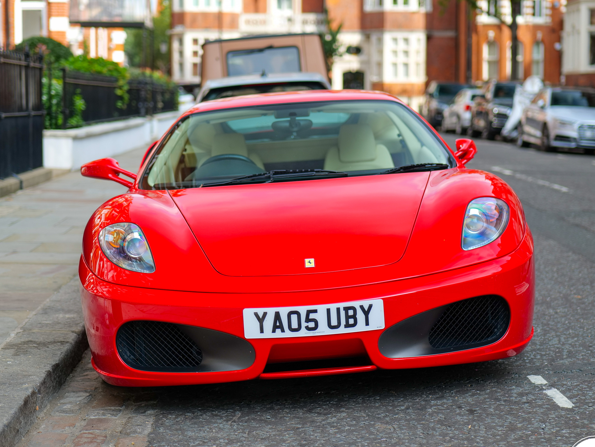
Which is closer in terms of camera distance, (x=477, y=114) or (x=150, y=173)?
(x=150, y=173)

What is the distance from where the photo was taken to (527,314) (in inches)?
179

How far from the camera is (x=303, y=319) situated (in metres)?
4.11

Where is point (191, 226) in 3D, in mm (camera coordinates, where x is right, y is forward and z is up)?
(-457, 4469, -12)

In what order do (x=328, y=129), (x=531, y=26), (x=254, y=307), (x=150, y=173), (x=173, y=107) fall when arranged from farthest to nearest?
1. (x=531, y=26)
2. (x=173, y=107)
3. (x=328, y=129)
4. (x=150, y=173)
5. (x=254, y=307)

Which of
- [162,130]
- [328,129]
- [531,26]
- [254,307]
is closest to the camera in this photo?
[254,307]

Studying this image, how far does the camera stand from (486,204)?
462 cm

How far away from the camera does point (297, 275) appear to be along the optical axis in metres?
4.18

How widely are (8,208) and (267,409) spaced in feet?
25.6

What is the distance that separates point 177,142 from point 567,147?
19.0m

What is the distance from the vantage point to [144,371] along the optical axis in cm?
432

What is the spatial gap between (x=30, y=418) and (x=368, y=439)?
1402 mm

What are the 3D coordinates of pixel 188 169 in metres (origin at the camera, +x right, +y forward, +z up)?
(-0.61, 5.72, 0.30)

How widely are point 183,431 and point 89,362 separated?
136 centimetres

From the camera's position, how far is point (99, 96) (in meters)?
19.5

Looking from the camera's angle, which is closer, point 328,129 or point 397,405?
point 397,405

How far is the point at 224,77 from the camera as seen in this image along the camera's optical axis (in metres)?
13.8

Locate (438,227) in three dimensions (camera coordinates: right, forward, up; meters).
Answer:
(0.61, 4.41, -0.02)

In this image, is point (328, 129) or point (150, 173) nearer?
point (150, 173)

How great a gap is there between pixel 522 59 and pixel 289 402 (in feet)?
199

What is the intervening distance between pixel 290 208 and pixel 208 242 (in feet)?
1.36

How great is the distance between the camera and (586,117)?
22764mm

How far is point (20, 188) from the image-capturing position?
1341cm
